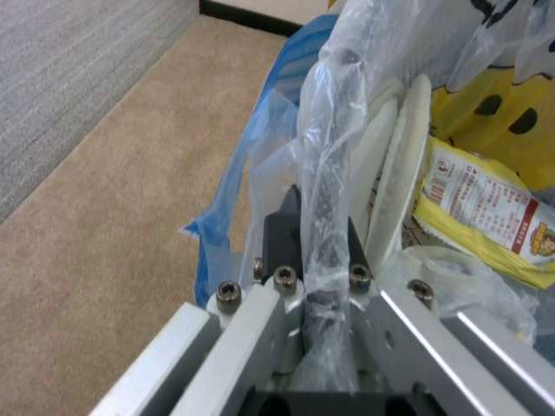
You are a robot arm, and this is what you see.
Query: point 39,198 further from lens than point 540,18
Yes or no?
Result: Yes
Query: point 291,268 further from lens than point 48,154
Yes or no?
Result: No
Query: point 458,211 further from lens than point 89,270
Yes or no?
Result: No
Query: Not the pixel distance, the real one: how far is point 89,270 from point 48,154 (millimeters)? No need to be exact. Reply in plain English.
Result: In the real scene, point 89,270 and point 48,154 are separated by 304 mm, point to point.
Query: Tell me the distance between the camera and point 488,130. [millimeters] No need to be exact. Reply in plain English.
Result: From the viewpoint of this photo, point 488,130 is 180 mm away.
